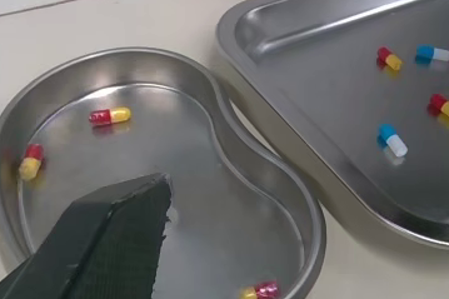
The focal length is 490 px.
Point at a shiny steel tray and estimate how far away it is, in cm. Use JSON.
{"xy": [305, 78], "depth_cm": 30.0}
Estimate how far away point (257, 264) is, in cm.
20.5
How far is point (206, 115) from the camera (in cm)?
26.3
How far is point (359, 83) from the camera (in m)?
0.30
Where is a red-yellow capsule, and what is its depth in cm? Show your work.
Location: (109, 115)
Edge pixels: (89, 119), (130, 113)
Size in the image = sqrt((130 - 89)**2 + (119 - 113)**2) = 41 px
Actual size ~ 2.1 cm
Depth = focal length * actual size / size in the image = 490 * 2.1 / 41 = 25.1 cm
